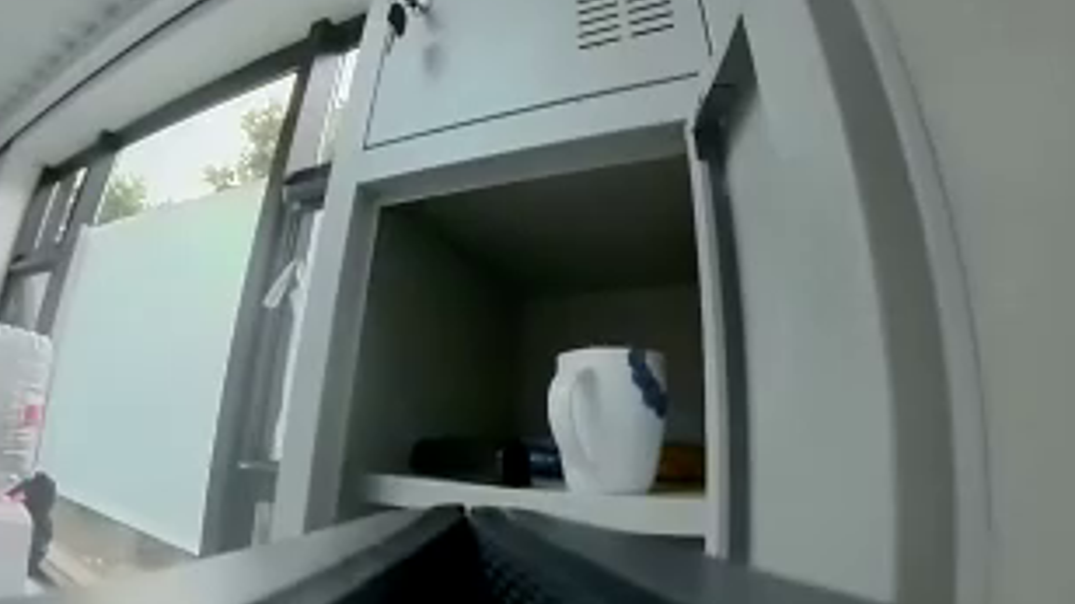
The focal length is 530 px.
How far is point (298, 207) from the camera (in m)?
1.541
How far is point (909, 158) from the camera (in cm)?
11.4
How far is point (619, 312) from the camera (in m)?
0.655
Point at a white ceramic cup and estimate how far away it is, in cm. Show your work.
Location: (605, 417)
Edges: (549, 420), (664, 420)
Span in the image = 664 - 549 = 115 px
Actual span ≈ 7.4 cm
Distance from the camera = focal length · actual span / span in the image = 530 · 7.4 / 115 = 34.1 cm
